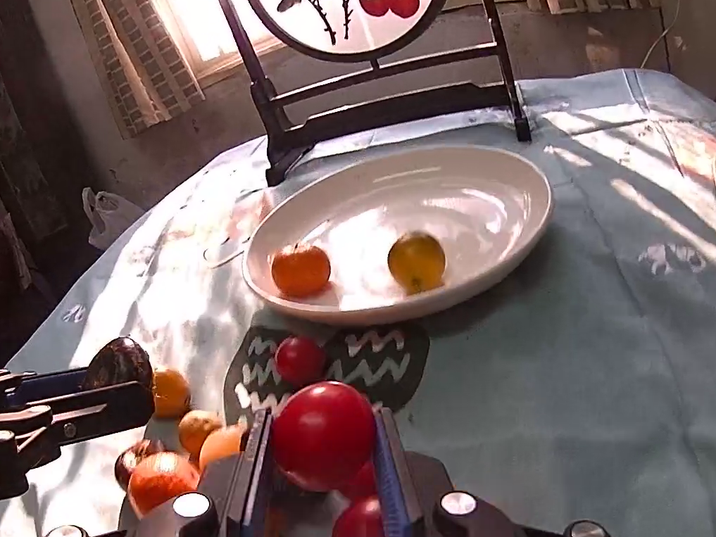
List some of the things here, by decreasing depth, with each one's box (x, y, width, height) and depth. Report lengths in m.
- white plastic bag: [82, 187, 62, 63], 1.210 m
- white oval plate: [243, 145, 310, 180], 0.341 m
- yellow round fruit: [153, 369, 37, 50], 0.283 m
- yellow round fruit: [387, 231, 59, 63], 0.271 m
- yellow round fruit: [177, 410, 48, 52], 0.247 m

